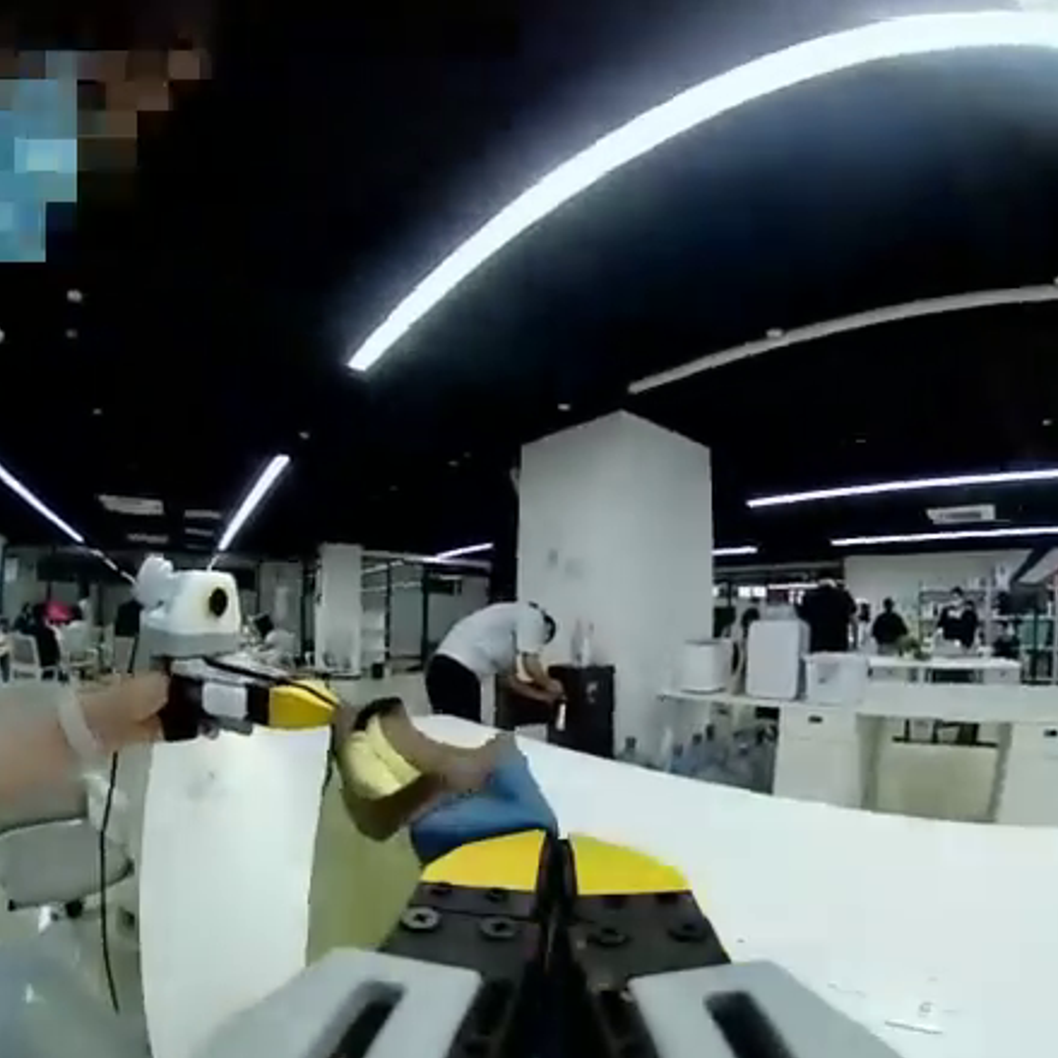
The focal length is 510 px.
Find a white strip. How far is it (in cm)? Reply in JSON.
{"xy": [811, 335], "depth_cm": 216.6}
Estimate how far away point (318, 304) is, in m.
2.18
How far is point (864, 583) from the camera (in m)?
5.14
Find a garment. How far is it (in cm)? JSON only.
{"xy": [489, 640], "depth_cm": 244.0}
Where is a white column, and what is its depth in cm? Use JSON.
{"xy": [611, 486], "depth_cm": 314.5}
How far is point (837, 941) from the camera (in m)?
0.44
